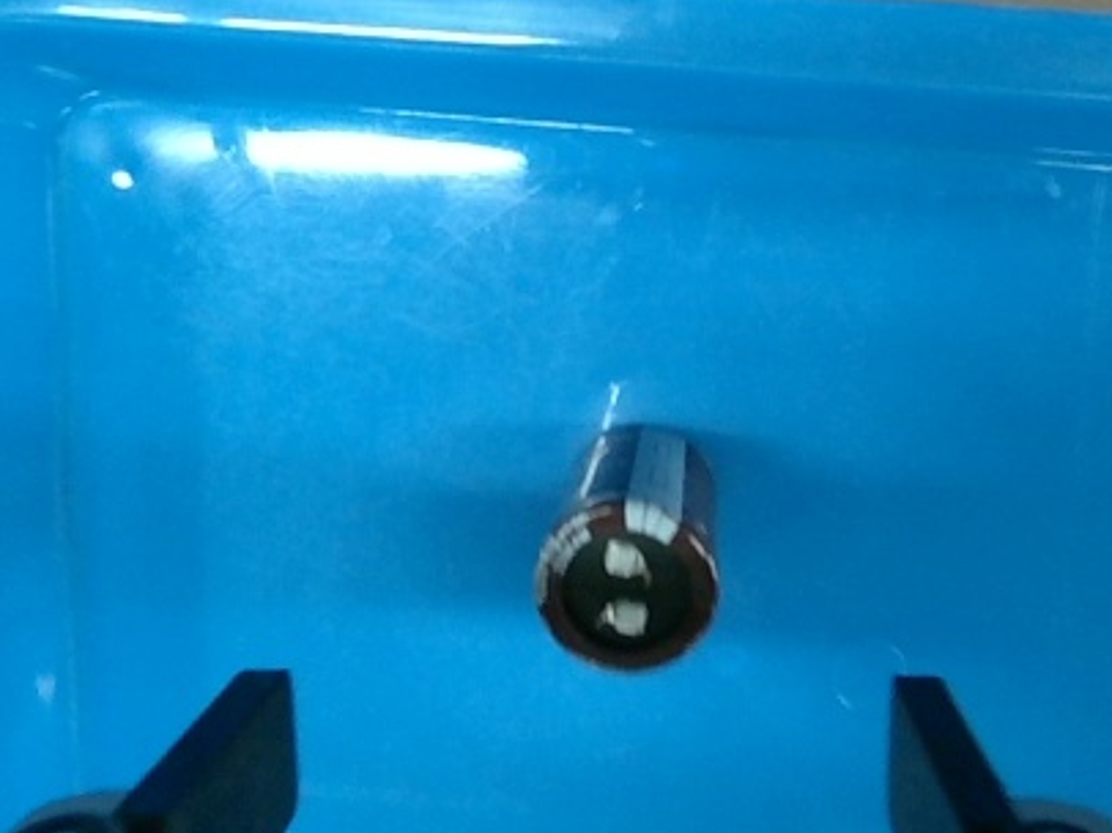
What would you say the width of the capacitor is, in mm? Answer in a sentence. It measures about 28mm.
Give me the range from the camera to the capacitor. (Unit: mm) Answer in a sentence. I'd estimate 173mm.
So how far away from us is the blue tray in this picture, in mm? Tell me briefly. 209mm from the camera.
